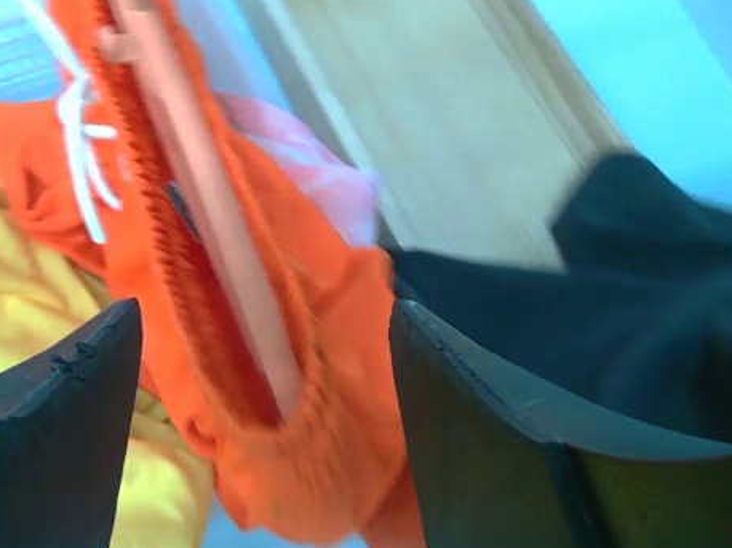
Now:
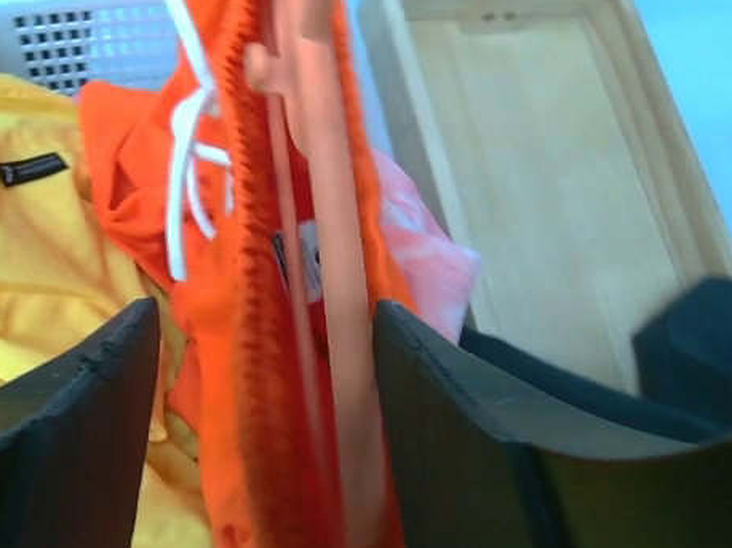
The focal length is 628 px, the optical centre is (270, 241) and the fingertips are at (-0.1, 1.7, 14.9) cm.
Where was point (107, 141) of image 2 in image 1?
[13, 151]
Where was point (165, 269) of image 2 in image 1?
[95, 256]
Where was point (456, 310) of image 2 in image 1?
[365, 225]
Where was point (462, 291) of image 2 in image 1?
[367, 207]
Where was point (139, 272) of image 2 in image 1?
[70, 263]
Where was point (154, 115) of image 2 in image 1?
[51, 119]
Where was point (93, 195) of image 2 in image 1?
[9, 202]
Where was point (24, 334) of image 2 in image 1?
out of view
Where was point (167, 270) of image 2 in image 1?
[96, 257]
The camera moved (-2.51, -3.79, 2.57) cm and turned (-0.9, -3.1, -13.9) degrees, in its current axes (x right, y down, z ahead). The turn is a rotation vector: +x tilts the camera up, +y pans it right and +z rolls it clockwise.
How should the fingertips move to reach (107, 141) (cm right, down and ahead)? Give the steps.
Match in image 1: (13, 151)
Lens distortion: small
Corrected for the turn = (13, 151) rotated by (0.9, 3.1, 13.9) degrees = (80, 89)
Parallax in y = 89 − 141 = -52 px
Pixels from centre = 89 − 241 = -152 px
Depth = (focal length × move down − pixels from centre × move ahead) ÷ parallax = (628 × (-3.79) − (-152) × 2.57) ÷ (-52) = (-2380.12 − (-390.64)) ÷ (-52) = -1989.48 ÷ (-52) = 38.3 cm
Right of the camera = (x − centre x) × depth ÷ focal length = (107 − 270) × 38.3 ÷ 628 = -9.9 cm
Down from the camera = (y − centre y) × depth ÷ focal length = (141 − 241) × 38.3 ÷ 628 = -6.1 cm
From the fingertips = (right, down, depth) − fingertips = (-9.9, -6.1, 38.3) − (-0.1, 1.7, 14.9) = (-9.8, -7.8, 23.4) cm
Between the fingers? no
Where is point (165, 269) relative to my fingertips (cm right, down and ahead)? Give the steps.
Match in image 1: (95, 256)
Lens distortion: small
Corrected for the turn = (95, 256) rotated by (0.9, 3.1, 13.9) degrees = (133, 208)
Parallax in y = 208 − 269 = -61 px
Pixels from centre = 208 − 241 = -33 px
Depth = (focal length × move down − pixels from centre × move ahead) ÷ parallax = (628 × (-3.79) − (-33) × 2.57) ÷ (-61) = (-2380.12 − (-84.81)) ÷ (-61) = -2295.31 ÷ (-61) = 37.6 cm
Right of the camera = (x − centre x) × depth ÷ focal length = (165 − 270) × 37.6 ÷ 628 = -6.3 cm
Down from the camera = (y − centre y) × depth ÷ focal length = (269 − 241) × 37.6 ÷ 628 = 1.7 cm
From the fingertips = (right, down, depth) − fingertips = (-6.3, 1.7, 37.6) − (-0.1, 1.7, 14.9) = (-6.2, 0.0, 22.7) cm
Between the fingers? no
